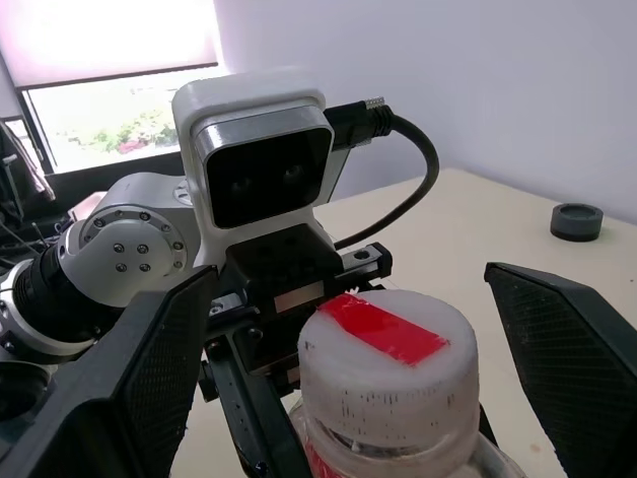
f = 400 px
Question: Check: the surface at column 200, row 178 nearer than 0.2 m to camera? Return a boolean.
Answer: True

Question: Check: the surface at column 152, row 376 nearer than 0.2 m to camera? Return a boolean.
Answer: True

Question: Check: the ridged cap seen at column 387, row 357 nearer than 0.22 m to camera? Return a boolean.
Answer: True

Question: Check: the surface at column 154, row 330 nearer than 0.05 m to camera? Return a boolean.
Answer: False

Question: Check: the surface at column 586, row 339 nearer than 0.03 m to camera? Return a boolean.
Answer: False

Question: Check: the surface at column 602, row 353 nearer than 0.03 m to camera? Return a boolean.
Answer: False

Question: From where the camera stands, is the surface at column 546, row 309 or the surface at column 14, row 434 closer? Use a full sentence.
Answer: In this photo, of the surface at column 546, row 309 and the surface at column 14, row 434, the one closer to the camera is the surface at column 546, row 309.

